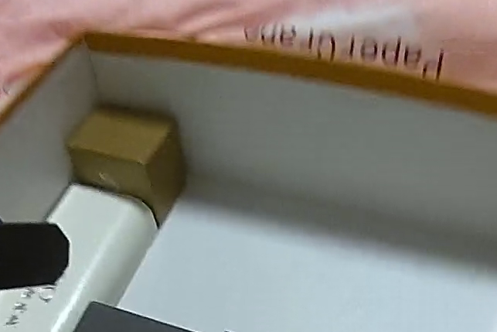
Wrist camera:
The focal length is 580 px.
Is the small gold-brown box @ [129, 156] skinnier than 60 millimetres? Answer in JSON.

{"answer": false}

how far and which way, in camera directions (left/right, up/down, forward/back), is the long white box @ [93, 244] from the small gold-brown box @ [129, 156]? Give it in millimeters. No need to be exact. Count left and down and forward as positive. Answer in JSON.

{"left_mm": 21, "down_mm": 53, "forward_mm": -5}

